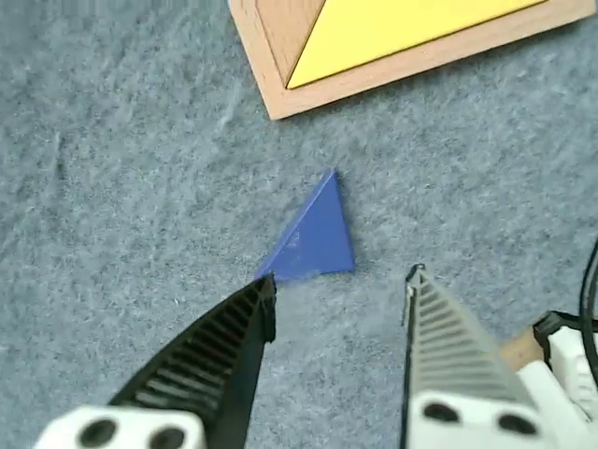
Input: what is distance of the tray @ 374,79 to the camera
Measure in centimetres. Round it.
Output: It's 16 cm away.
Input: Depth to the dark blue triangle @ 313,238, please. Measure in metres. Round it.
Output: The camera is 0.19 m from the dark blue triangle @ 313,238.
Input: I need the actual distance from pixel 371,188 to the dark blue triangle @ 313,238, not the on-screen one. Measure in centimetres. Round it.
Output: Best guess: 3 cm.
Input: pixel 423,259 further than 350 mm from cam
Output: no
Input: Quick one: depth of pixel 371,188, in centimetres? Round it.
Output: Maybe 18 cm.
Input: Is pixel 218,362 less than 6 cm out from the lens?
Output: no
